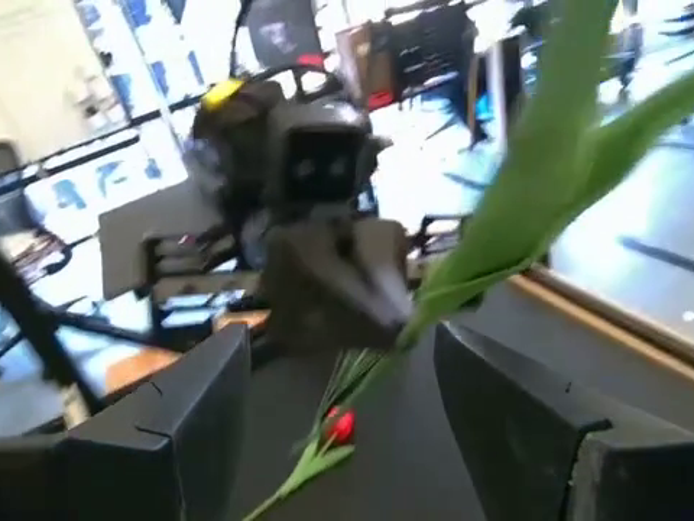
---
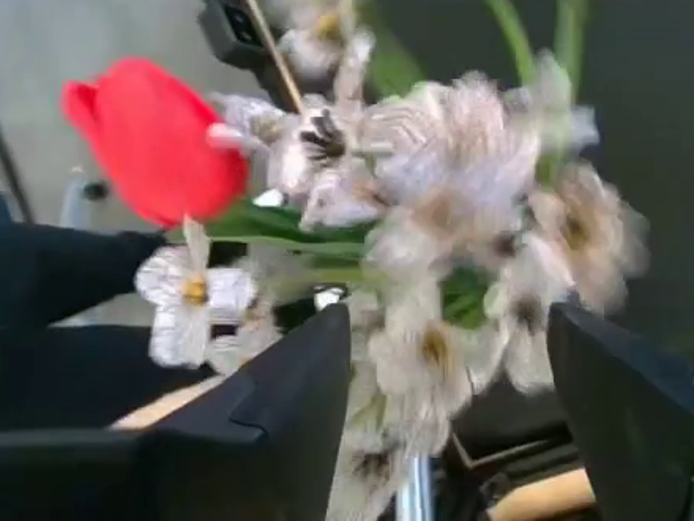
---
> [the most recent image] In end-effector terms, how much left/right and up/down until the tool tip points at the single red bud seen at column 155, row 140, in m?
0.075 left / 0.034 up
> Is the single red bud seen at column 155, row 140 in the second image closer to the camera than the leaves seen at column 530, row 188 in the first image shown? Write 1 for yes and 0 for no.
0
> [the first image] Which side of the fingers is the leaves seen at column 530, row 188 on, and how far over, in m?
0.035 right
